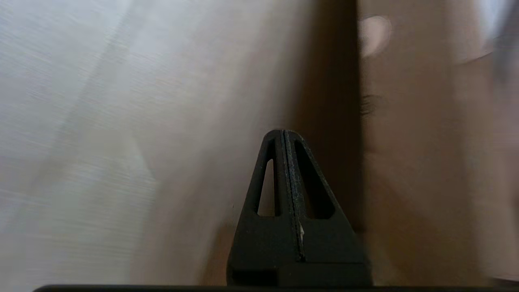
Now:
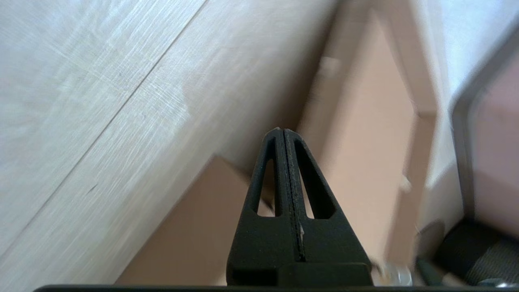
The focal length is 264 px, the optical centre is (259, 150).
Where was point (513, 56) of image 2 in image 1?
out of view
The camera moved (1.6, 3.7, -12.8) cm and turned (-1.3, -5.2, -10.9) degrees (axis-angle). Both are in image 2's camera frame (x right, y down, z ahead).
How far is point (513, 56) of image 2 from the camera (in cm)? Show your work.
Same point in image 1: out of view, so can't triangulate
Estimated depth ≈ 50.3 cm
